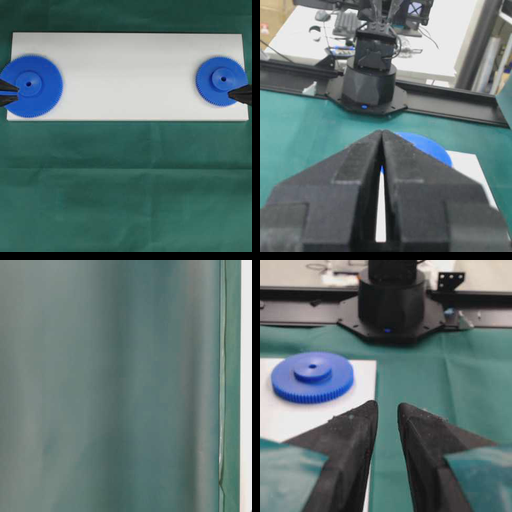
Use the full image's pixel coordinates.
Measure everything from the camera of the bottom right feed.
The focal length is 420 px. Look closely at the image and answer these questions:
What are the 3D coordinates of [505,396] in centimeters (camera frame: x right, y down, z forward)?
(17.7, 1.6, 63.1)

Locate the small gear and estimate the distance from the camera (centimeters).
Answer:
(312, 376), 61.2 centimeters

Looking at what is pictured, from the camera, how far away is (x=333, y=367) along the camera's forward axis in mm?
654

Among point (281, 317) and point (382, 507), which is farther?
point (281, 317)

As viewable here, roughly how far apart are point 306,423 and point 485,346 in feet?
1.200

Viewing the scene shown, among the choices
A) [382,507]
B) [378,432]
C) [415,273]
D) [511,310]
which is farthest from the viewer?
[511,310]

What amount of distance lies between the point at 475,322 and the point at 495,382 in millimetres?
233

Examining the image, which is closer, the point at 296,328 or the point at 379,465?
the point at 379,465

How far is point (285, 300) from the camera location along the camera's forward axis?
94.5 cm

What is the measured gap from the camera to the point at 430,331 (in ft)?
2.552

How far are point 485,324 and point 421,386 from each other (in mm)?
285

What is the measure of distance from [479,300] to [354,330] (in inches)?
13.13

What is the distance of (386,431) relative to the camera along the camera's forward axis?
21.70 inches

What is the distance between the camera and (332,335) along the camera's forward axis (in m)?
0.771

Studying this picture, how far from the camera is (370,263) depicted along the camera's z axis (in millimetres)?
729

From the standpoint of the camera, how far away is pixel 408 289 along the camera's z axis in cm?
74.2

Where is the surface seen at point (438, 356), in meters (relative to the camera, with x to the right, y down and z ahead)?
(0.090, -0.051, 0.728)

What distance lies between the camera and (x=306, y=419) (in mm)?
568
